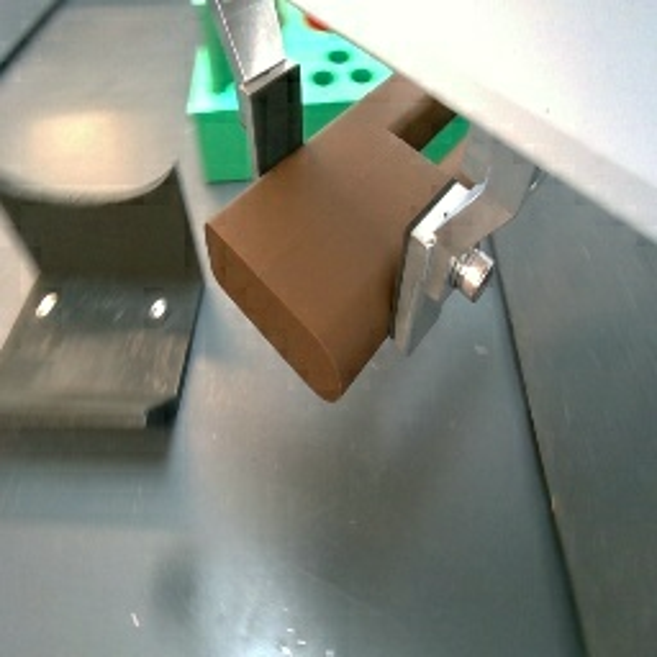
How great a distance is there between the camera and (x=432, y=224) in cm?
10.8

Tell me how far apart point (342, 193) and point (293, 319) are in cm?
4.5

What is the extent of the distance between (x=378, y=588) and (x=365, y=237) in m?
0.13

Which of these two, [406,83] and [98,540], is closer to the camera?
[406,83]

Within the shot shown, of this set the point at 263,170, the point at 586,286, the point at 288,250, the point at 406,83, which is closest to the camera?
the point at 288,250

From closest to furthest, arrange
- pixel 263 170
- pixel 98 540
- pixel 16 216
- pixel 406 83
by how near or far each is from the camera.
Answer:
1. pixel 263 170
2. pixel 406 83
3. pixel 98 540
4. pixel 16 216

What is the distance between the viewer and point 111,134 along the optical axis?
38.1cm

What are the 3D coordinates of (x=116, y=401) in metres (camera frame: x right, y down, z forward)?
(-0.116, 0.031, 0.225)

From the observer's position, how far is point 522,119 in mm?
67

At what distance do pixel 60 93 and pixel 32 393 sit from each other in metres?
0.31

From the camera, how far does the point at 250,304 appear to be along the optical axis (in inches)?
5.53

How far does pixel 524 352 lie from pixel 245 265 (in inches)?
7.37

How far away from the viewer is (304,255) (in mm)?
132

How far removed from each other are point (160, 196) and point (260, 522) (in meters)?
0.15

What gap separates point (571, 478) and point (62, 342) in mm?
300

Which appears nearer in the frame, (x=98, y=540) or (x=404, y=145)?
(x=404, y=145)

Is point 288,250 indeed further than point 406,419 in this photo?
No

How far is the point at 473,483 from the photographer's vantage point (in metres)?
0.21

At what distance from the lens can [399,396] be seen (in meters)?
0.24

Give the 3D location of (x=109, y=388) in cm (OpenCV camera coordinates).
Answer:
(-12.7, 2.7, 23.8)

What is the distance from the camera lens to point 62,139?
37.8 cm

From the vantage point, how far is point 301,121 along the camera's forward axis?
0.15m

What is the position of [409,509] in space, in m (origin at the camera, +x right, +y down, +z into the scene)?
(0.046, 0.071, 0.210)
